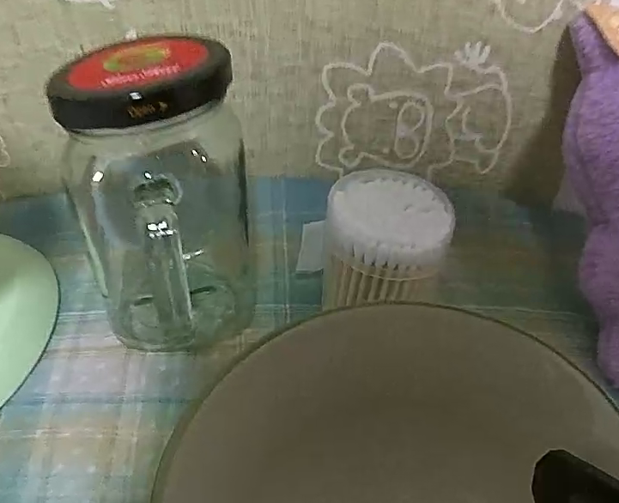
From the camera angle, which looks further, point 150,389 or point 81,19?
point 81,19

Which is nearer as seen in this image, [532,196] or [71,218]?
[71,218]

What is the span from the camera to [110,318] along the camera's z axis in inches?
9.73

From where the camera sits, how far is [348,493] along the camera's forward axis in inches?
5.43

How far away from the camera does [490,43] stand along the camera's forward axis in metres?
0.29

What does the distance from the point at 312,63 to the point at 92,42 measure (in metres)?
0.13

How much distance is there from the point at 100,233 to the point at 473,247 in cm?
22.7

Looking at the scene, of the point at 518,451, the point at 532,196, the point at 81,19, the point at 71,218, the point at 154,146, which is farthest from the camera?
the point at 532,196

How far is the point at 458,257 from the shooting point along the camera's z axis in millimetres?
321

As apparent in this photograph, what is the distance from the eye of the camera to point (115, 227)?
7.52 inches

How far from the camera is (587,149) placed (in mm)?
255

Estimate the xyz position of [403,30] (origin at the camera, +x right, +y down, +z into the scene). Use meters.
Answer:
(0.057, -0.133, 0.289)

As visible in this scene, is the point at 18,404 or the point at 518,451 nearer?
the point at 518,451

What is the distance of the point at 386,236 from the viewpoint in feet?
0.72

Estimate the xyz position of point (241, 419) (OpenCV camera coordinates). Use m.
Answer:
(-0.016, 0.040, 0.122)

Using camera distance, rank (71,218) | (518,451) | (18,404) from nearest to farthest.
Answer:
(518,451) → (18,404) → (71,218)

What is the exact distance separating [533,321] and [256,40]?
22.2cm

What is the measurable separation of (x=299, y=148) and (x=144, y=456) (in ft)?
0.70

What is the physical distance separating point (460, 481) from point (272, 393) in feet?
0.21

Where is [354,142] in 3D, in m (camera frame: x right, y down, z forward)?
(0.030, -0.072, 0.339)

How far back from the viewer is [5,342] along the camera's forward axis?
0.24 metres

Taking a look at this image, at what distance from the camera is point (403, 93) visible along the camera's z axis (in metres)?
0.32

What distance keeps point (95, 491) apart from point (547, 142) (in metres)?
0.34
